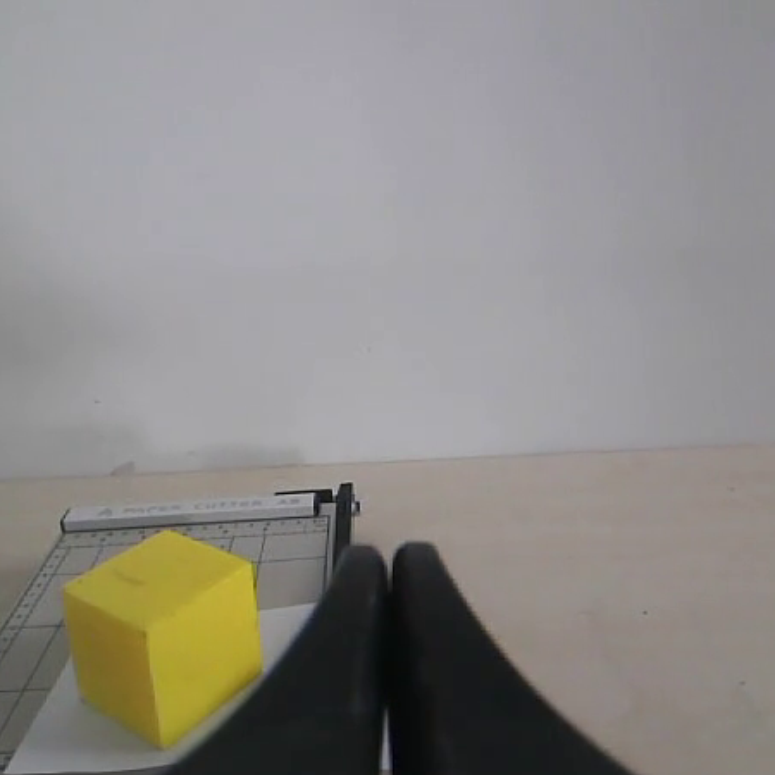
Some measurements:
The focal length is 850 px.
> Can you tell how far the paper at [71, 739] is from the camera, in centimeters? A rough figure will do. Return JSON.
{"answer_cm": 38}
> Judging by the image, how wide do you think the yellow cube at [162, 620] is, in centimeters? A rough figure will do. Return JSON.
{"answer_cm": 9}
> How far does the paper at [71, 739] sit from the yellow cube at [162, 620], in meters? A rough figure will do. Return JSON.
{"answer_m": 0.08}
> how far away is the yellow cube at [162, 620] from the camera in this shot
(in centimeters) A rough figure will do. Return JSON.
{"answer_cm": 36}
